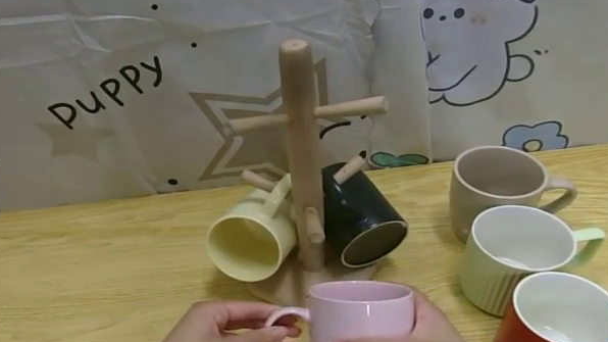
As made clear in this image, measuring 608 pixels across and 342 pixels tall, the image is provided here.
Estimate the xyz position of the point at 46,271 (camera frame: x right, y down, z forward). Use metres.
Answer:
(-0.315, 0.136, 0.591)

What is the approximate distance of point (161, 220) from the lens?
66.3cm

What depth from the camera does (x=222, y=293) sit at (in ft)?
1.810

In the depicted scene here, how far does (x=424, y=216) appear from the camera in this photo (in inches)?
25.49

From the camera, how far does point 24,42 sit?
1.671ft

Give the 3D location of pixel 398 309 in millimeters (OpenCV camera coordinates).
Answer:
(70, 115, 386)

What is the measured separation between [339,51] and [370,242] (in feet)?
0.770

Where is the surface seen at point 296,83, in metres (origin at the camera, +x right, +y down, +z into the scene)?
(-0.006, -0.073, 0.383)

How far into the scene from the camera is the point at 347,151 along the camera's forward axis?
682 millimetres

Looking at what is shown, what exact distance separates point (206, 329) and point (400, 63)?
39.7cm

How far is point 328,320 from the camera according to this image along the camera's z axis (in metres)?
0.382

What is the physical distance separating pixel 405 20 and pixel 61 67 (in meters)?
0.376

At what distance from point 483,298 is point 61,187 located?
0.536 m

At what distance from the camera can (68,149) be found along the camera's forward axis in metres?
0.611

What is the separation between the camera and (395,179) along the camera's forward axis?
0.702 meters

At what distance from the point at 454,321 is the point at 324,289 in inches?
7.78

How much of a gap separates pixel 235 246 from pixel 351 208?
4.71 inches

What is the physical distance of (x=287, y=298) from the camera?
0.538 m
